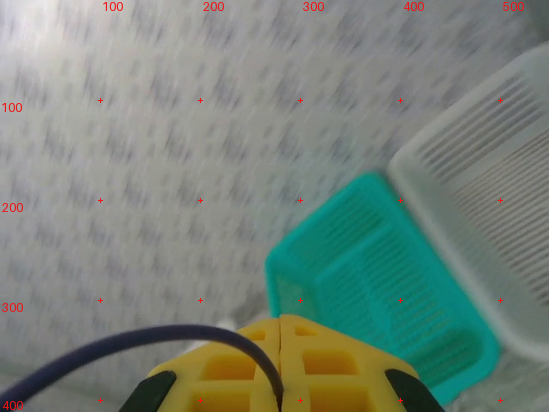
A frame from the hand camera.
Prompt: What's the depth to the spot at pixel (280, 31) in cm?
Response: About 43.6 centimeters.

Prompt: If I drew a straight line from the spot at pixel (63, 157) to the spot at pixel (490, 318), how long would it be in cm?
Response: About 58.9 centimeters.

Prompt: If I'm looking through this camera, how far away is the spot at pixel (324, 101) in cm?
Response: About 49.7 centimeters.

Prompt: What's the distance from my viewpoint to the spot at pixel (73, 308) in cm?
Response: About 70.2 centimeters.

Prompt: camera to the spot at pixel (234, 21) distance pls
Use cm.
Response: About 42.5 centimeters.

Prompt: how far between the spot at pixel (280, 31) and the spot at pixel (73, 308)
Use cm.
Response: About 67.6 centimeters.

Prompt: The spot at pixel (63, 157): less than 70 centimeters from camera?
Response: Yes.

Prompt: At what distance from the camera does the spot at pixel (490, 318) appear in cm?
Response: About 31.0 centimeters.

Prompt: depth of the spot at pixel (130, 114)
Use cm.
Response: About 48.0 centimeters.

